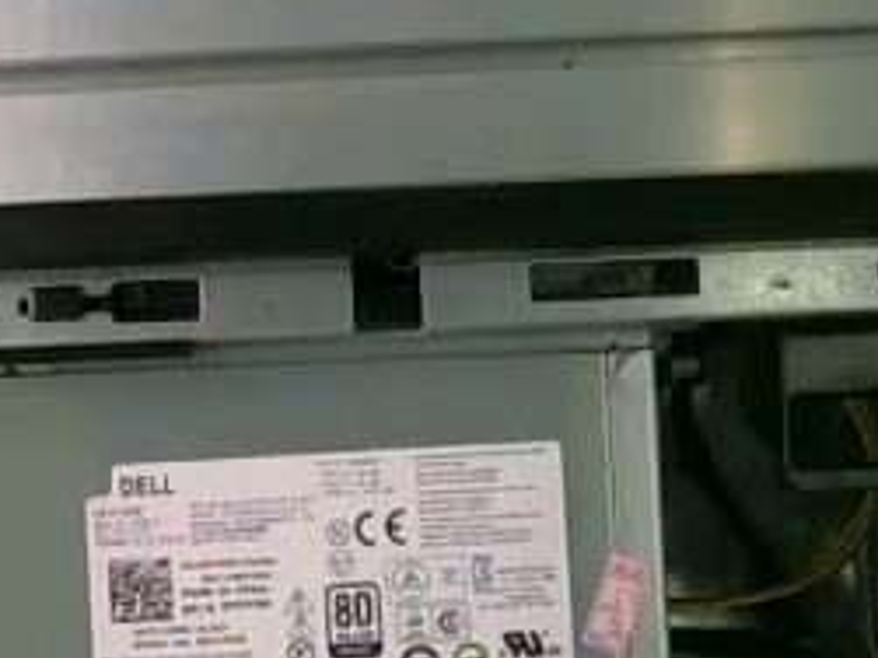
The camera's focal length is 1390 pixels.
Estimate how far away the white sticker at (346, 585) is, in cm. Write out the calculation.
Physical span ~ 7.7 cm
Opposite edges: (93, 600), (568, 572)
Span in the image = sqrt((568 - 93)**2 + (600 - 572)**2) = 476 px
Depth = focal length * physical span / span in the image = 1390 * 7.7 / 476 = 22.5 cm
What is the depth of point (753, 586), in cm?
37.3
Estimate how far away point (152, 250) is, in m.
0.211
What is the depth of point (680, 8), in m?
0.388
